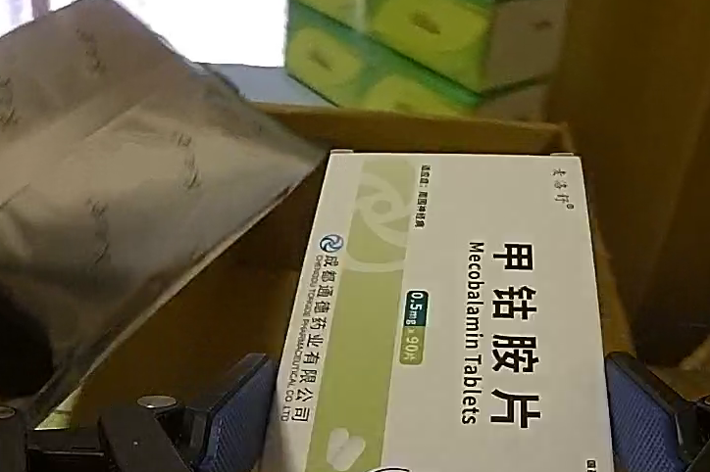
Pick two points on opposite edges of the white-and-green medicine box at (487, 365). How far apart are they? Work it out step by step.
Real size ≈ 6.1 cm
Endpoints: (282, 356), (603, 371)
Size in the image = √((603 - 282)² + (371 - 356)²) = 321 px
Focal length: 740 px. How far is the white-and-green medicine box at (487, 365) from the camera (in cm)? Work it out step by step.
Distance = focal length × real size / size in the image = 740 × 6.1 / 321 = 14.1 cm
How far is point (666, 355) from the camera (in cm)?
99.9
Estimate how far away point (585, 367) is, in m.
0.134
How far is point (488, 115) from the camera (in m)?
0.558
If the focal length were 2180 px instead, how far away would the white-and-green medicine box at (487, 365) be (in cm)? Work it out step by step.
Distance = focal length × real size / size in the image = 2180 × 6.1 / 321 = 41.4 cm
